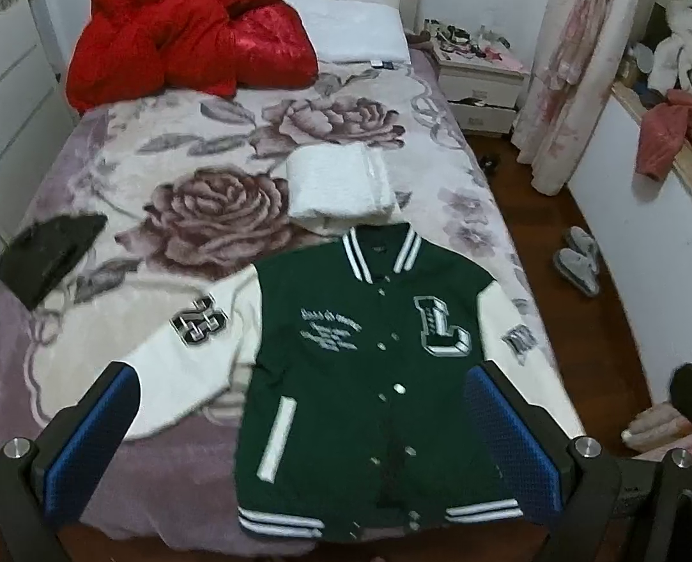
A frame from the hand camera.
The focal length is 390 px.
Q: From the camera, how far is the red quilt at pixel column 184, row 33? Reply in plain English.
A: 41.2 inches, roughly.
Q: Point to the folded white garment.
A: column 340, row 189
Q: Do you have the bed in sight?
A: yes
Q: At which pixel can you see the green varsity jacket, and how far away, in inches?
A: column 363, row 378, 27.3 inches
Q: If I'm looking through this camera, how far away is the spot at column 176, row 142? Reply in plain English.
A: Somewhere near 41.6 inches.
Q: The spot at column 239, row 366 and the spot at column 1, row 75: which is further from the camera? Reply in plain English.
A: I think the spot at column 1, row 75.
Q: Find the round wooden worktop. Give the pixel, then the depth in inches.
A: This photo doesn't show any round wooden worktop.
